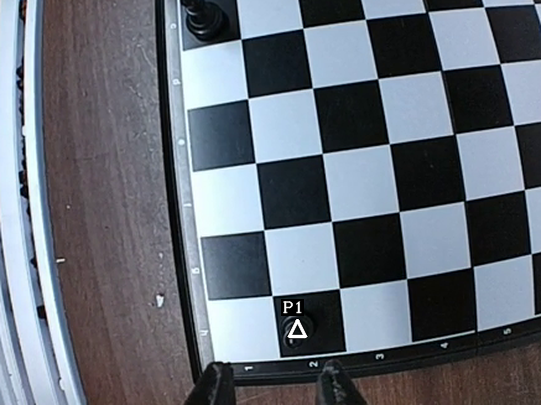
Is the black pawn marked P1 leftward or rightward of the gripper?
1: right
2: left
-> 1
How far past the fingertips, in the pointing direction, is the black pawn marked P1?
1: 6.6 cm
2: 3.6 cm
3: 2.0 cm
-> 1
